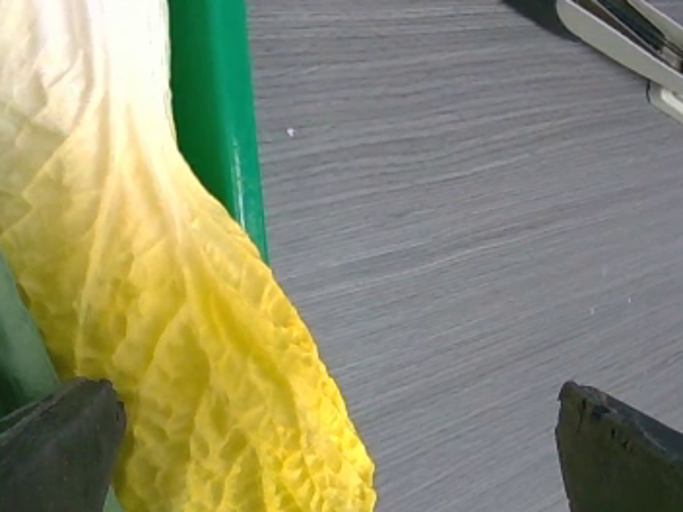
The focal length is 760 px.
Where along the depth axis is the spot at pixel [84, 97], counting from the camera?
165 mm

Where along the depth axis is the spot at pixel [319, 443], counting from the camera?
174 mm

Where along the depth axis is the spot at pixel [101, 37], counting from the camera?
169 mm

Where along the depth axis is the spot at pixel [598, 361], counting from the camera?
417 mm

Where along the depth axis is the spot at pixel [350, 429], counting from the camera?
189 mm

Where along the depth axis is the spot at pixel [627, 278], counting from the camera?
426 mm

